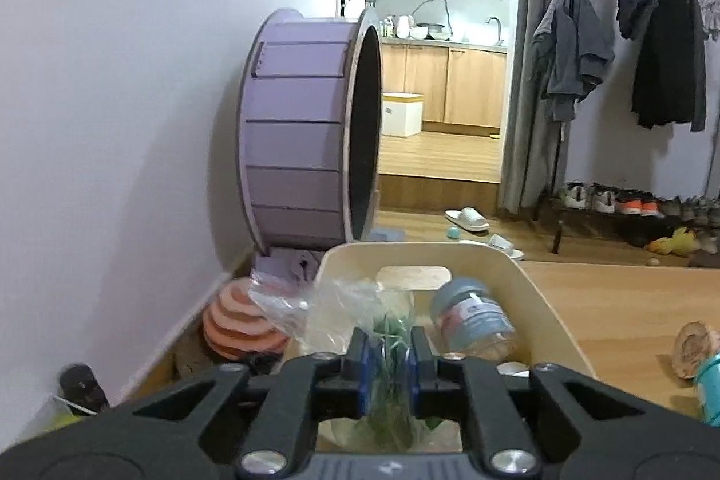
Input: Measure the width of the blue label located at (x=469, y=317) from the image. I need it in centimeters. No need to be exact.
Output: The width of the blue label located at (x=469, y=317) is 4 cm.
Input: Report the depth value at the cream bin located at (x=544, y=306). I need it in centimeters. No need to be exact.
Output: From the viewpoint of this photo, the cream bin located at (x=544, y=306) is 24 cm away.
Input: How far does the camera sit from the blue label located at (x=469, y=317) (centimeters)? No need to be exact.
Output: Measured from the camera, the blue label located at (x=469, y=317) is 28 cm away.
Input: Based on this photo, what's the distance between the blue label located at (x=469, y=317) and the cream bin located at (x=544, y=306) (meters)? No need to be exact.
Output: The segment joining the blue label located at (x=469, y=317) and the cream bin located at (x=544, y=306) has a length of 0.05 m.
